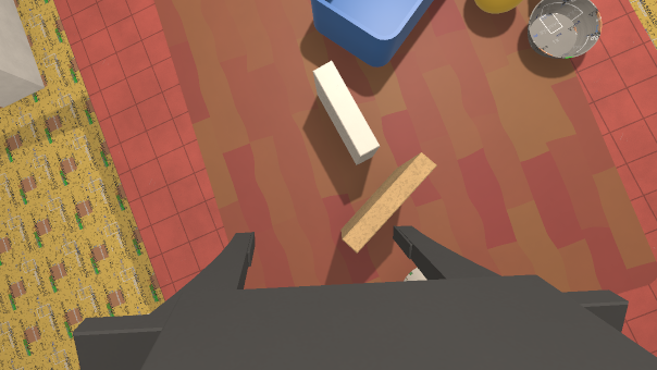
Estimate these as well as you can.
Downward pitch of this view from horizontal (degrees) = 86
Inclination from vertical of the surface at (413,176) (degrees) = 90
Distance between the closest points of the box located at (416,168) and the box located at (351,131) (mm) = 29
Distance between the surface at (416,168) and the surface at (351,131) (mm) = 80
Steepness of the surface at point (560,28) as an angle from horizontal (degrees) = 0
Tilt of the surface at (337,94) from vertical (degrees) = 90
